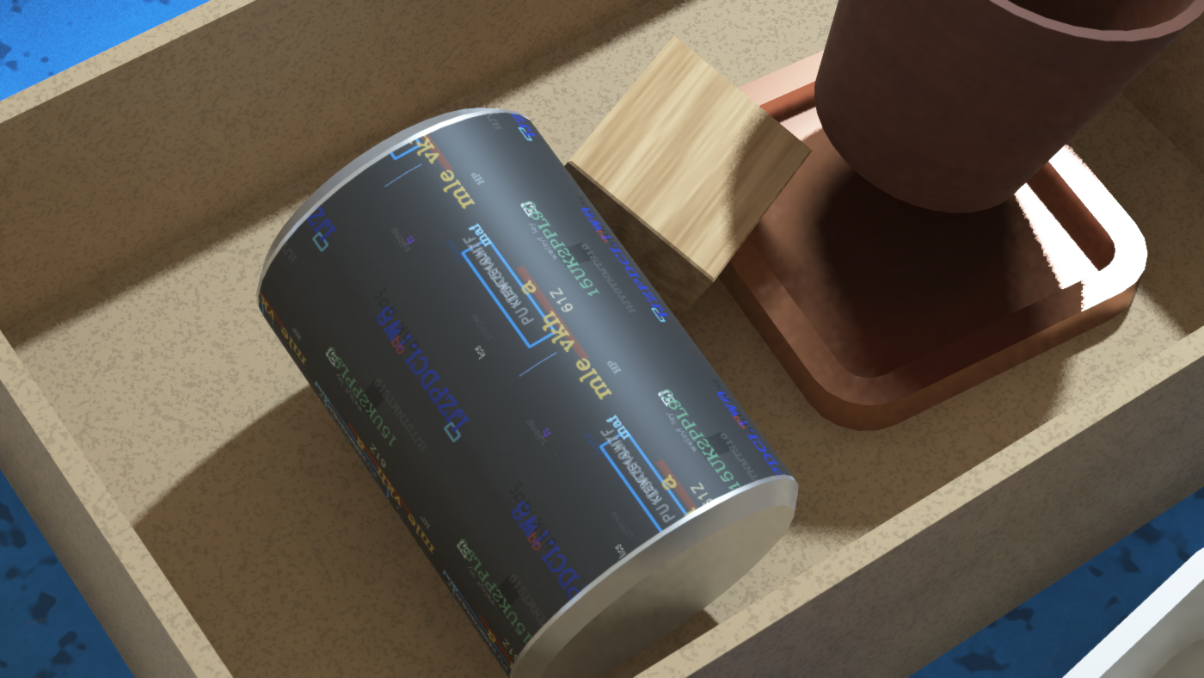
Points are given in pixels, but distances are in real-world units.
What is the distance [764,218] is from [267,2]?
13.7cm

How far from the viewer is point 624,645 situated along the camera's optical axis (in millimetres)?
558

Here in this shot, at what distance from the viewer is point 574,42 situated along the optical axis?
677 mm

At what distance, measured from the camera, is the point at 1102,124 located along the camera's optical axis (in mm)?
665

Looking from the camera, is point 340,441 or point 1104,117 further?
point 1104,117

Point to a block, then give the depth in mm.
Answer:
[684, 172], 599 mm

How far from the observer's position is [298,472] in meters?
0.602

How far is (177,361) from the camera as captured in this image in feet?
2.029

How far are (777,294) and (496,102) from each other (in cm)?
9.7

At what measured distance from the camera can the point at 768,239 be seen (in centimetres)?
63.9

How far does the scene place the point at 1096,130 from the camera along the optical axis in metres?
0.664

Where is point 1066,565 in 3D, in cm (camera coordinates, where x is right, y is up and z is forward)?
(10.7, -5.2, 59.0)

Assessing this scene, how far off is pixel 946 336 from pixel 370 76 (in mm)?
155

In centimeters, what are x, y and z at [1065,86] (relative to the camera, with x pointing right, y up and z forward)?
(10.3, 5.6, 57.0)

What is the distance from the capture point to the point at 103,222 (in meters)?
0.614

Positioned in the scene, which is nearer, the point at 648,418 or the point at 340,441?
the point at 648,418

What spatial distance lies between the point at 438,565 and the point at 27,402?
92 millimetres
